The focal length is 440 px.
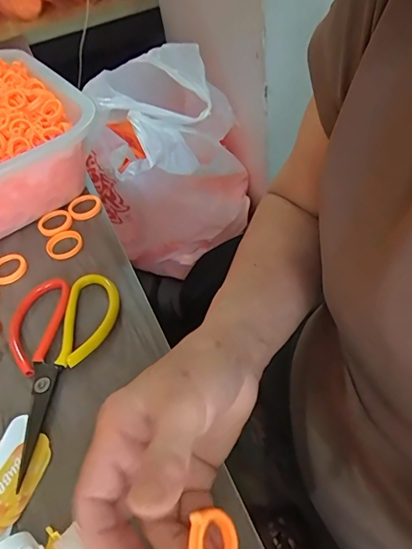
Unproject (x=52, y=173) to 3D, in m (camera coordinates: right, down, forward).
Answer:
(-0.151, -0.099, 0.431)

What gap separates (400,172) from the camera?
207 millimetres

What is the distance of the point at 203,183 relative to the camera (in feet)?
2.112

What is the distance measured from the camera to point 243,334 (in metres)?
0.248

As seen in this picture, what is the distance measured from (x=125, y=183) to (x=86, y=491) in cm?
41.5

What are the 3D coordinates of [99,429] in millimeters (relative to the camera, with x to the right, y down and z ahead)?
(-53, 76, 216)

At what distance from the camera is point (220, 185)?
2.224 feet

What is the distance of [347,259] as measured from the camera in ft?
0.780

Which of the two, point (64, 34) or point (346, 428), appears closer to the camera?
point (346, 428)

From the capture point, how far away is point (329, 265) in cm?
25.8

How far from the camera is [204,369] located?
22.0cm

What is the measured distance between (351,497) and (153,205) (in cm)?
43.3

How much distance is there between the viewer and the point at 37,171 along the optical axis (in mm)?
416

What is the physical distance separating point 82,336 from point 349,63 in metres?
0.268

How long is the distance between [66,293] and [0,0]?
0.796m

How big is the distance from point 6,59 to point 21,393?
394 mm

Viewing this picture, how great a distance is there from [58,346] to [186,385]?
18.0 centimetres

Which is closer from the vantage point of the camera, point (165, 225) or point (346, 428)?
point (346, 428)

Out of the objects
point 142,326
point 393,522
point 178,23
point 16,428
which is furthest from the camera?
point 178,23

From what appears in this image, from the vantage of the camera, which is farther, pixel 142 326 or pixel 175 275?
pixel 175 275

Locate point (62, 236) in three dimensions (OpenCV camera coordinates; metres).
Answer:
(-0.145, -0.039, 0.445)

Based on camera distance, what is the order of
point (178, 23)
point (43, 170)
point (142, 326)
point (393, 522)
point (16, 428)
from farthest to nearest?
point (178, 23) > point (43, 170) > point (142, 326) > point (16, 428) > point (393, 522)

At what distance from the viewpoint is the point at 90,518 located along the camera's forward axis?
0.195m
